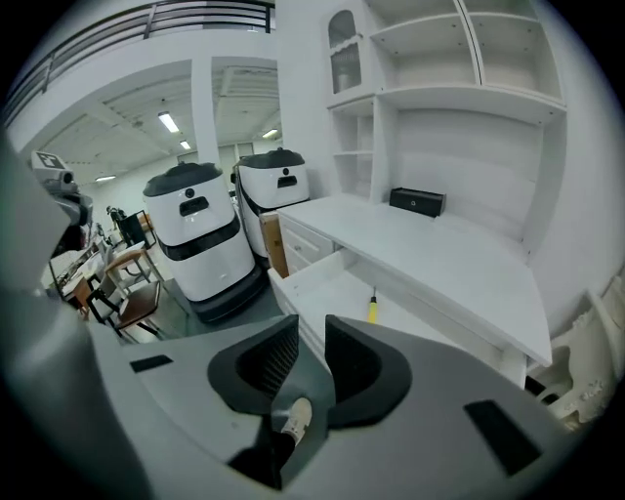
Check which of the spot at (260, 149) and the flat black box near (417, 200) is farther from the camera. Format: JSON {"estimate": "spot at (260, 149)"}
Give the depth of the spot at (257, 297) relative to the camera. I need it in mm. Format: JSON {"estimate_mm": 1108}
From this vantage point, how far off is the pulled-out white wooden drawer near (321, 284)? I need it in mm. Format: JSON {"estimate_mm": 413}
